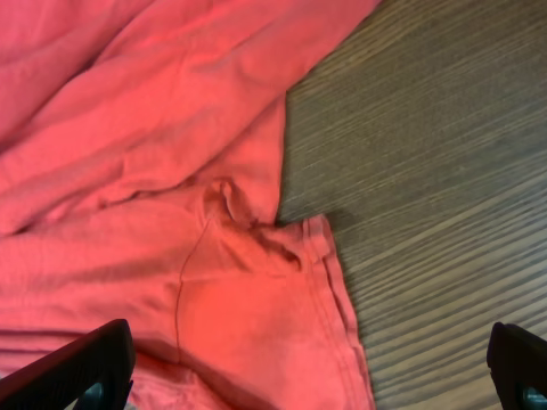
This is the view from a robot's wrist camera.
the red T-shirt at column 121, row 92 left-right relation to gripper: Left.
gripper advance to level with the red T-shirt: 20.7 cm.
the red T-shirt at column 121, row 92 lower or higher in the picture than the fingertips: Higher.
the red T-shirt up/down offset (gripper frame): 3.3 cm up.
